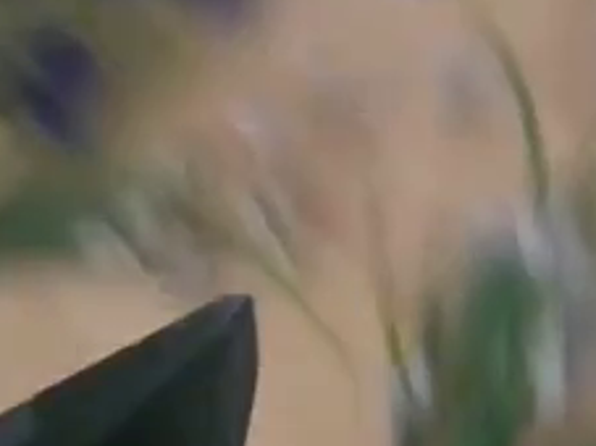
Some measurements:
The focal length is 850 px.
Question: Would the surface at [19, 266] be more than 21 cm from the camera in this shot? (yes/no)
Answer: Yes

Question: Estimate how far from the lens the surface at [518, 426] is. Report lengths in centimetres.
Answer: 26.6

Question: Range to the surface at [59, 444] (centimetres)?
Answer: 7.1

